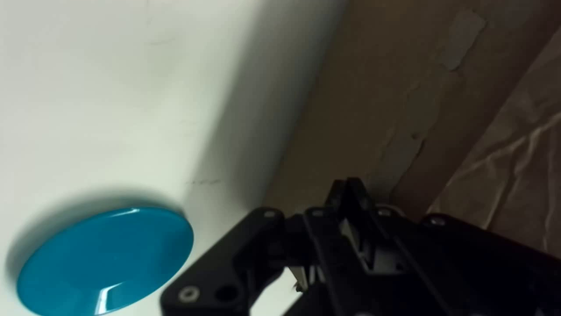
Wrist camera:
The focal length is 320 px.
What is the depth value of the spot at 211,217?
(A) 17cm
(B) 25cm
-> B
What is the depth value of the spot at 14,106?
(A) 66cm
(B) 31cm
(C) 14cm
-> C
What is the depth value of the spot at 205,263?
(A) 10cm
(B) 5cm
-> A
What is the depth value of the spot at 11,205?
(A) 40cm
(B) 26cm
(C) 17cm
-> C
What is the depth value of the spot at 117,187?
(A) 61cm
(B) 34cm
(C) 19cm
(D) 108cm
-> C
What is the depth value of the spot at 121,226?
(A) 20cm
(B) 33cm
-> A
